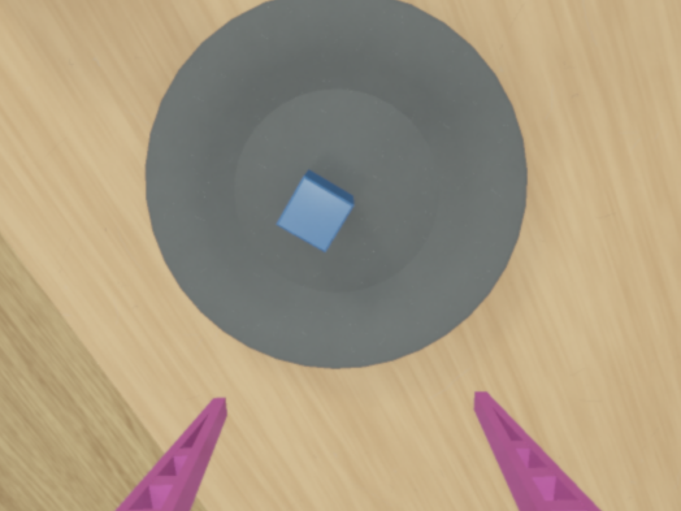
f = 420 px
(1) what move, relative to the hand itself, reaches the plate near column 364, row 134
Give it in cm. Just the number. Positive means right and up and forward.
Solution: (+1.1, +8.0, +16.3)
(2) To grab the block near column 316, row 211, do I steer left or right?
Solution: left
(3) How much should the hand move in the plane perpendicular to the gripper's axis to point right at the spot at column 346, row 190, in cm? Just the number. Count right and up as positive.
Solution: (+0.0, +4.4)
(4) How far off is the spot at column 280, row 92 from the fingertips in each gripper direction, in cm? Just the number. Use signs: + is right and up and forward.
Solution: (-4.1, +10.5, +16.1)
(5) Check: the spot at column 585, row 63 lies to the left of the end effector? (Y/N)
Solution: N
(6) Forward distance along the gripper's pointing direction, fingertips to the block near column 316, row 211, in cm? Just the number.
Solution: 13.1
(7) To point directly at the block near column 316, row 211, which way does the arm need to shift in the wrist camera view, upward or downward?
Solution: up
